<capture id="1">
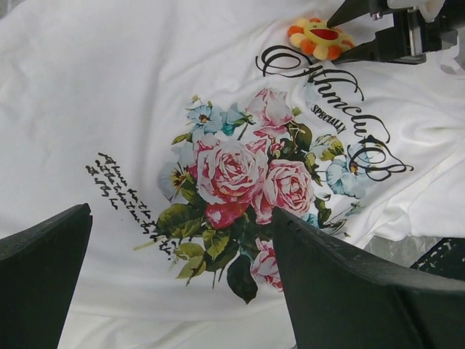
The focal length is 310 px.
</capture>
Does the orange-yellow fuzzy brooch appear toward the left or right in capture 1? Right
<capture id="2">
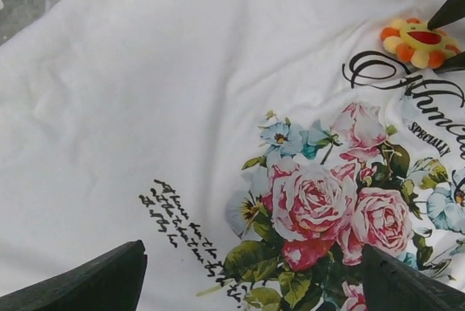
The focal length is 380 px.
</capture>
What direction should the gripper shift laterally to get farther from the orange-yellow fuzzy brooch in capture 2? Left
